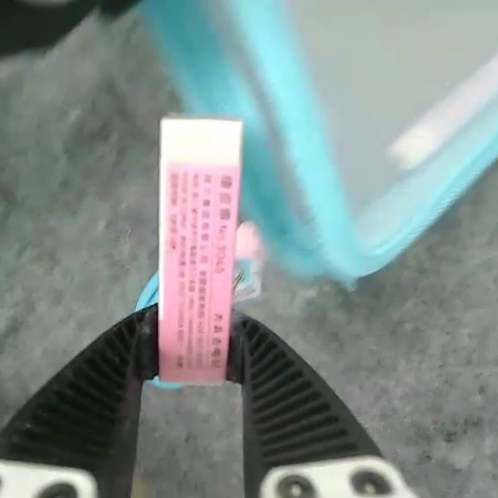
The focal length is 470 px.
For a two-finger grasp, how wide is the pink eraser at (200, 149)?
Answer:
1.8 centimetres
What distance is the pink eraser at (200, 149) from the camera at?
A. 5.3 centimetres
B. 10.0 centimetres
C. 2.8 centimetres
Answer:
B
